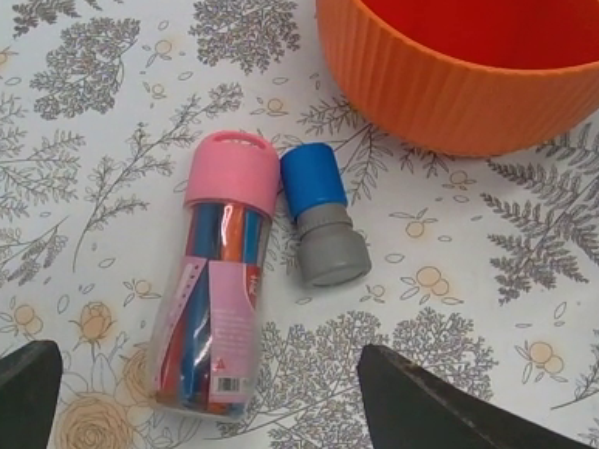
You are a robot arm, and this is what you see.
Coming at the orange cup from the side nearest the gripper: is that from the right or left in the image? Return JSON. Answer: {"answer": "left"}
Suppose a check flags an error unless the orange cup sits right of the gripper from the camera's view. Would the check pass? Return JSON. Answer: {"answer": "yes"}
